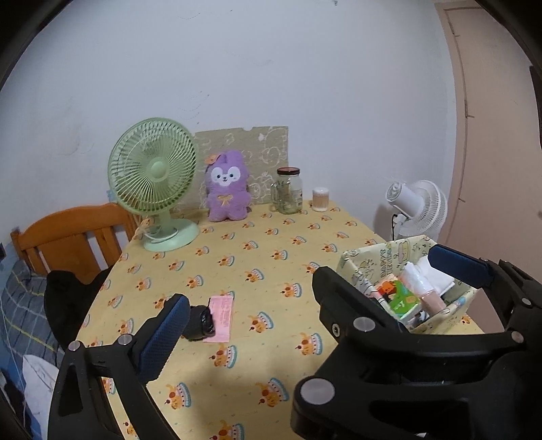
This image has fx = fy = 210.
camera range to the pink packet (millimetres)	293
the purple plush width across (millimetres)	132
